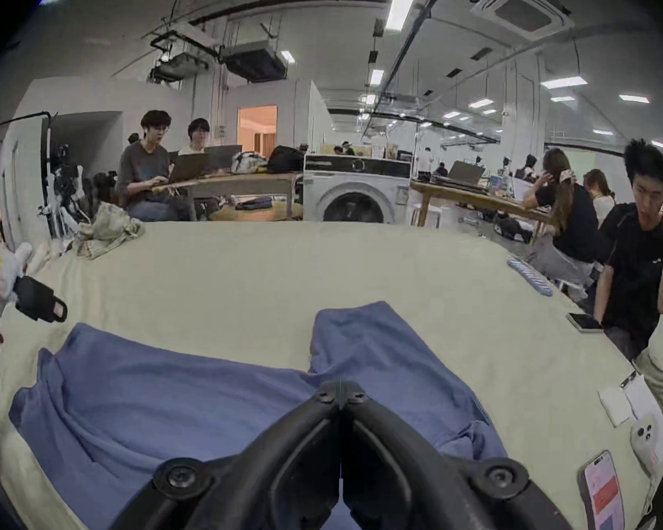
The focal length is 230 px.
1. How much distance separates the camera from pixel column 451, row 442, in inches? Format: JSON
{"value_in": 6.3}
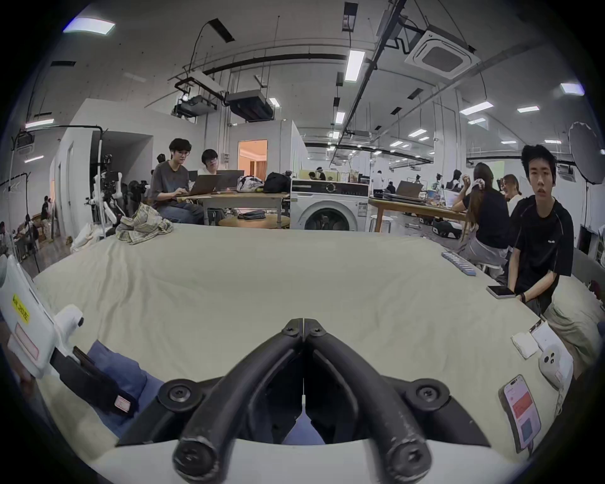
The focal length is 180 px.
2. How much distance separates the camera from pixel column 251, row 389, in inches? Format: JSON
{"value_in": 2.1}
